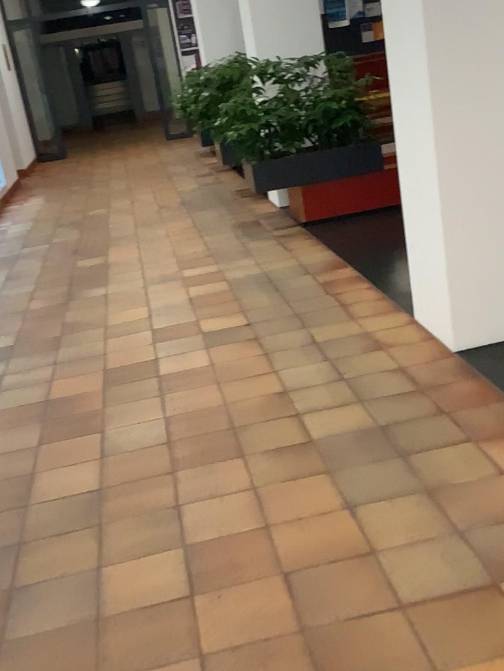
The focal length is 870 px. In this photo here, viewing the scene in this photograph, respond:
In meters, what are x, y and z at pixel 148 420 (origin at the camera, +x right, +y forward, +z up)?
(-0.41, 3.48, -0.34)

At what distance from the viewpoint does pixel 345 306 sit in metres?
4.43

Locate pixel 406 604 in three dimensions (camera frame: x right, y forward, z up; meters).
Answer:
(0.38, 2.15, -0.66)

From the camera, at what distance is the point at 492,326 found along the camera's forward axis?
12.1 feet

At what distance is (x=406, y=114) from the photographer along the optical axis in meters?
3.65

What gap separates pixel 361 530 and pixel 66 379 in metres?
2.00

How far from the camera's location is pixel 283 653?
2.05 metres

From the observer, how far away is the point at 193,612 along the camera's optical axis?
2.26 metres

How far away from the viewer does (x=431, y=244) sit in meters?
3.59

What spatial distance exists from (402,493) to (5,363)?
8.23ft

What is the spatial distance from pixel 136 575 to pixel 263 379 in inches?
54.4

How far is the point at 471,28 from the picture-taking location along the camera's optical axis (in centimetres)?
329

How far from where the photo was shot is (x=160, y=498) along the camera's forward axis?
9.38ft

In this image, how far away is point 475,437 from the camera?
9.58ft

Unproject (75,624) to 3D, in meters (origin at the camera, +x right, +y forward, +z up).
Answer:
(-0.46, 2.30, -0.76)
